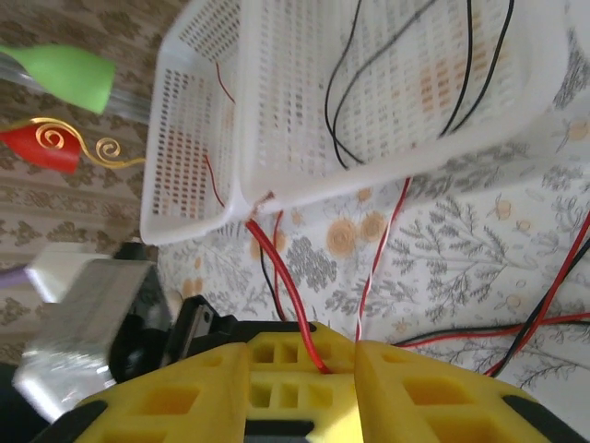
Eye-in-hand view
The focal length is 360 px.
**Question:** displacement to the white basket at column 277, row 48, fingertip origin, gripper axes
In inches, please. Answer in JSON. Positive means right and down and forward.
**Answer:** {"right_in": -0.8, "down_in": -3.0, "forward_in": 14.4}

